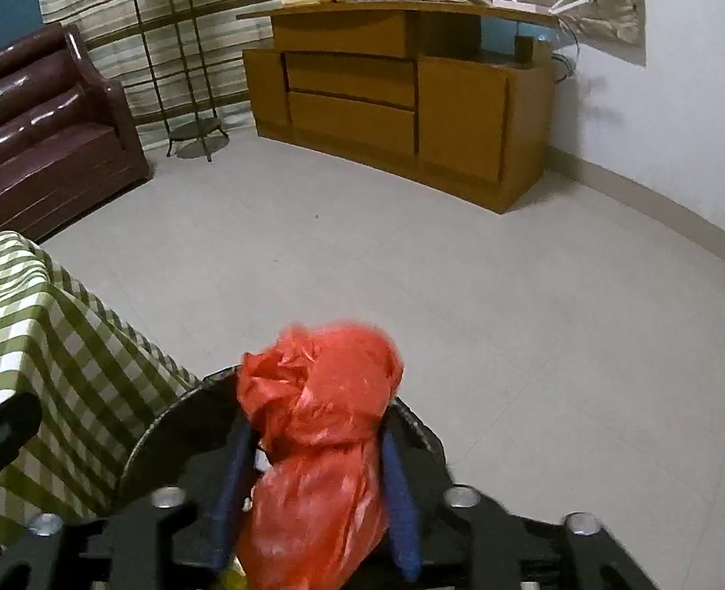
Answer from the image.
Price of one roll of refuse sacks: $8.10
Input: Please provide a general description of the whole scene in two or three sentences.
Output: A gripper holds a crumpled red plastic bag above a round black container. A green and white checked cloth hangs at the left. Further back are a dark reddish-brown sofa, a thin metal stand in front of a curtain, and a brown cabinet with drawers.
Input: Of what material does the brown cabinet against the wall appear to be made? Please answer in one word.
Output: Wood
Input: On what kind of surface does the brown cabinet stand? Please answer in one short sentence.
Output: It stands on a smooth, pale floor.
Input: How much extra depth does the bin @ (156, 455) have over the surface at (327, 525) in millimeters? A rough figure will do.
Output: 159 mm
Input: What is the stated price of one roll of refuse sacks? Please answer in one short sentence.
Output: The stated price is $8.10.
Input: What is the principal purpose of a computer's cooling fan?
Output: To prevent components from overheating
